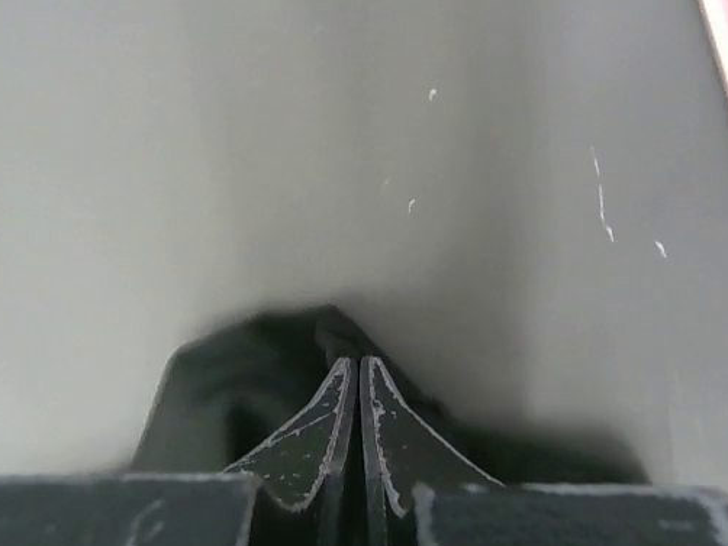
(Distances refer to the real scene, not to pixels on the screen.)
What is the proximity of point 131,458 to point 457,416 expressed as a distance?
0.409ft

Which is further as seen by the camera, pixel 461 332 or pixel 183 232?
pixel 183 232

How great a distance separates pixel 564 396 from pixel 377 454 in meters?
0.086

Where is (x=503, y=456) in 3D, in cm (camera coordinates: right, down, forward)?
(3.9, 5.1, 15.6)

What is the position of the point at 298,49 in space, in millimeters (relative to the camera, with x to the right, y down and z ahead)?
(-18, -60, 156)

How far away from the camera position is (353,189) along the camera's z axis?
0.159m

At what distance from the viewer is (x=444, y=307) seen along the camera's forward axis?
0.157m

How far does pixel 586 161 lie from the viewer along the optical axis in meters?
0.138

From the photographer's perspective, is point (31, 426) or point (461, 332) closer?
point (461, 332)

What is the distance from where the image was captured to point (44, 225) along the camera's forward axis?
0.652 ft

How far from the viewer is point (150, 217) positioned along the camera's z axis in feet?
0.602

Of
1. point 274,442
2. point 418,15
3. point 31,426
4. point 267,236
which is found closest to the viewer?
point 274,442

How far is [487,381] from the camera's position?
0.158 metres

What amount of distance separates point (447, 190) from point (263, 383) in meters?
0.078

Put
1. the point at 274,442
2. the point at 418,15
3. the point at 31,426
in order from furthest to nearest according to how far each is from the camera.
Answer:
the point at 31,426 → the point at 418,15 → the point at 274,442

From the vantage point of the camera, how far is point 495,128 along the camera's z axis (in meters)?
0.143

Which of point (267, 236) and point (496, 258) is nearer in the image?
point (496, 258)

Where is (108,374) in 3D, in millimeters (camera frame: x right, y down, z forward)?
(-92, 37, 204)

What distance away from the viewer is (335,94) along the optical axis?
0.508 ft

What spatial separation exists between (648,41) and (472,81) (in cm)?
4.1

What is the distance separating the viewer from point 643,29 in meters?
0.128

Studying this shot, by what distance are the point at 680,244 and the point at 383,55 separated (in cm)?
8.8

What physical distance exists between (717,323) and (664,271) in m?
0.018
